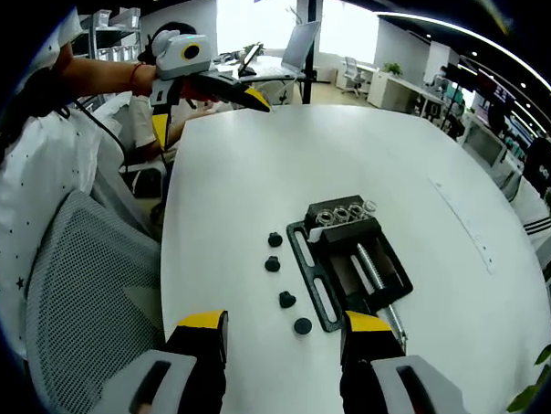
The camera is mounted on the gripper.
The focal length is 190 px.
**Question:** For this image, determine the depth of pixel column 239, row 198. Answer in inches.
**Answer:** 12.1 in.

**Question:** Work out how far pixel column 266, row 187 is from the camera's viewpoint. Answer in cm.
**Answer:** 32.5 cm.

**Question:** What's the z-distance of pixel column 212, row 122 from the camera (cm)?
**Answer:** 52.0 cm.

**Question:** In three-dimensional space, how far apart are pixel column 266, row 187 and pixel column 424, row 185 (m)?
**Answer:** 0.362 m.

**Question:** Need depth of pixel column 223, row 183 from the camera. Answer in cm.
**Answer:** 33.3 cm.

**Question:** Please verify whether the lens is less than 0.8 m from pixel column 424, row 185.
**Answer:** Yes.

